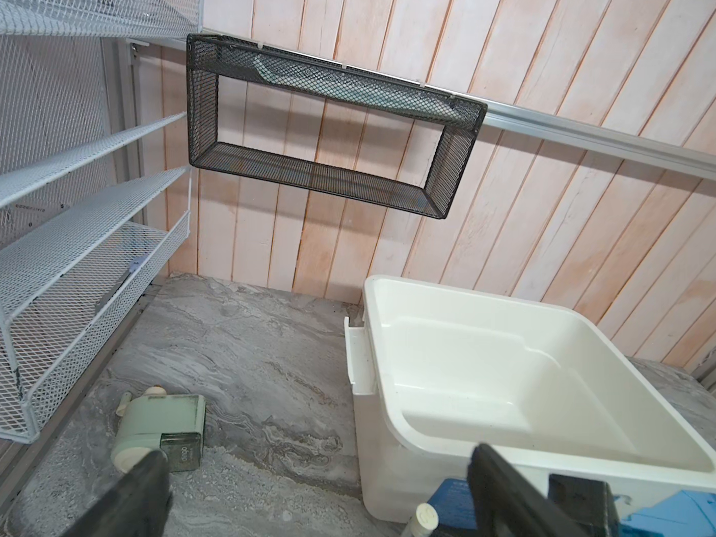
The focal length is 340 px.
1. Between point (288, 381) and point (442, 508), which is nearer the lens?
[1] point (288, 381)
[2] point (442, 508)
2
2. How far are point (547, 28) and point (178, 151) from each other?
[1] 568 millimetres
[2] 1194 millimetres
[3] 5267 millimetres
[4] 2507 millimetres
1
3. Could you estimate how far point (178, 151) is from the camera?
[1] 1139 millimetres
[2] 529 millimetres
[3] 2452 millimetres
2
